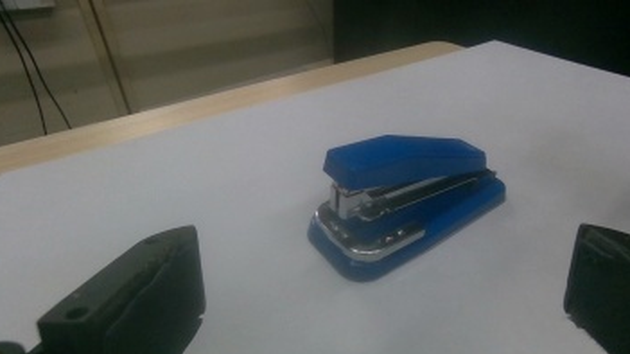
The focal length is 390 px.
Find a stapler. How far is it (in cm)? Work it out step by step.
Location: (415, 184)
Edge pixels: (311, 242), (467, 143)
Apparent span = sqrt((467 - 311)^2 + (242 - 143)^2) = 185 px
Actual span ≈ 11.6 cm
Depth = focal length * actual span / apparent span = 390 * 11.6 / 185 = 24.5 cm
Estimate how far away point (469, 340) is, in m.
0.182
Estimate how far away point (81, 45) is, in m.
1.153
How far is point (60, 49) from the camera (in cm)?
111.9
